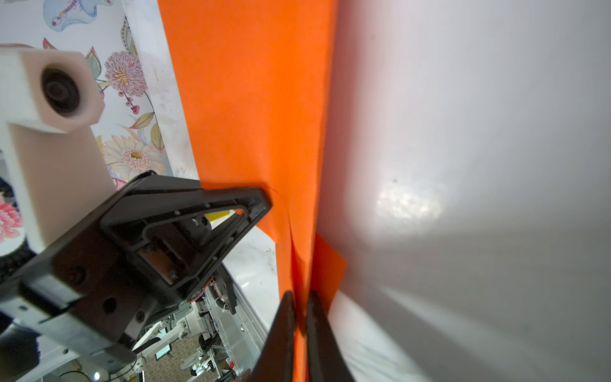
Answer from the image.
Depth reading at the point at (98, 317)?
It's roughly 100mm from the lens.
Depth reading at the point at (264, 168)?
It's roughly 115mm from the lens.
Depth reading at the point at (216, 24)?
It's roughly 91mm from the lens.
